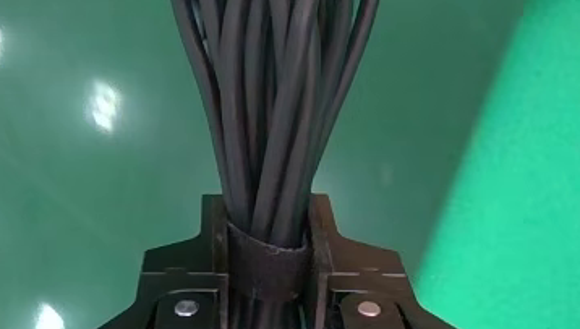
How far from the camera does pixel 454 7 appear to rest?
42.7 centimetres

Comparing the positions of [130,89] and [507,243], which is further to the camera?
[130,89]

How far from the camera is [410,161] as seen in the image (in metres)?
0.444

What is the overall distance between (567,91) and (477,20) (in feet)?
0.218

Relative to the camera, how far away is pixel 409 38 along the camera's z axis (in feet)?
1.460

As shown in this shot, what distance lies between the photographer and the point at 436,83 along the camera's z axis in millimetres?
435

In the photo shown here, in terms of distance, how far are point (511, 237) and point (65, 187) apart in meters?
0.439

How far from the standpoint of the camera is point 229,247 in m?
0.147

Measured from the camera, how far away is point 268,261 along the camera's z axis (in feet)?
0.476

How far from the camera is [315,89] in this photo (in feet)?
0.453

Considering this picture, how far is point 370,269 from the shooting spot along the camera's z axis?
0.139m

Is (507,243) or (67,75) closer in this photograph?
(507,243)

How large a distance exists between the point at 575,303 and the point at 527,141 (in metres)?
0.091

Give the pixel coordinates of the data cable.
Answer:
(274, 20)

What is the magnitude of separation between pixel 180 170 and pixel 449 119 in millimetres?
235

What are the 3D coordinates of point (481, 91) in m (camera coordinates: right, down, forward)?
(0.109, -0.041, 0.418)

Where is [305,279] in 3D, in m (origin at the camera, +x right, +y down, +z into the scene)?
(0.003, 0.025, 0.150)

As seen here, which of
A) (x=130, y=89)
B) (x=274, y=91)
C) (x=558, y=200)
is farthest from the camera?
(x=130, y=89)
